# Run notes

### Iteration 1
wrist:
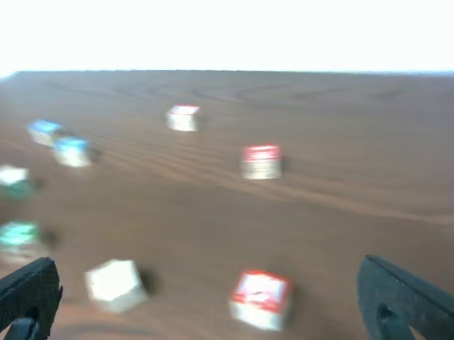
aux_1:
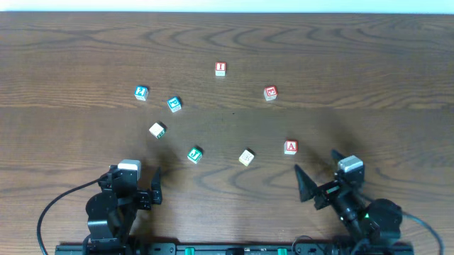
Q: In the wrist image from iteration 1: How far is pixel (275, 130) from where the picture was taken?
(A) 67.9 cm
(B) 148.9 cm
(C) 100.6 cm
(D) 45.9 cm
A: D

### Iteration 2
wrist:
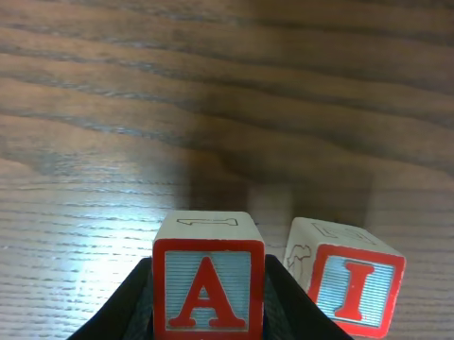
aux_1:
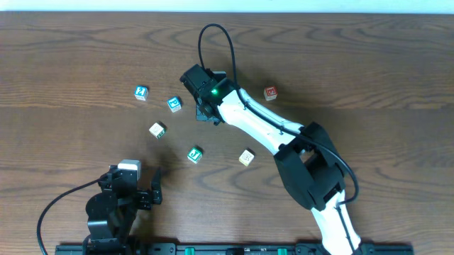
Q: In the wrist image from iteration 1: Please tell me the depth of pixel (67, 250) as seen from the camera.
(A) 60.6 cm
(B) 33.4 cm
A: B
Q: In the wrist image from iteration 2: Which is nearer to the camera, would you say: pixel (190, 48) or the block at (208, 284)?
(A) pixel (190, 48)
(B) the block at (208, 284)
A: B
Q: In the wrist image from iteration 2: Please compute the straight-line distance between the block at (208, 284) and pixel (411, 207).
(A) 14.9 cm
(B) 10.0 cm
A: B
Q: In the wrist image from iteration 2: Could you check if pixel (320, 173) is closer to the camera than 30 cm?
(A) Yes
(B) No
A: A
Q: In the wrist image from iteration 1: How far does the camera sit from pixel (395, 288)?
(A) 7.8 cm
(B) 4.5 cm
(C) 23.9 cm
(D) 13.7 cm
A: A
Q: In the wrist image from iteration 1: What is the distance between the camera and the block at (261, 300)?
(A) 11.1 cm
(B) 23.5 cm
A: B
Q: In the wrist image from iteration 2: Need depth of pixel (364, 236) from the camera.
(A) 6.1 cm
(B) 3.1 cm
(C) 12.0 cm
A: C
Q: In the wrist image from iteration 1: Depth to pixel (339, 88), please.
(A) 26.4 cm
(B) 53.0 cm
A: B
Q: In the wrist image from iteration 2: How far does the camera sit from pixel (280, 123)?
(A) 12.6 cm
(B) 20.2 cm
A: A
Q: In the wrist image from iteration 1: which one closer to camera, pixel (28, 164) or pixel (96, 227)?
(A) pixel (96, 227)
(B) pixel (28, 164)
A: A
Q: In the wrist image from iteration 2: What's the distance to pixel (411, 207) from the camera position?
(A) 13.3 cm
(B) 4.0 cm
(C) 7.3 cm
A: A
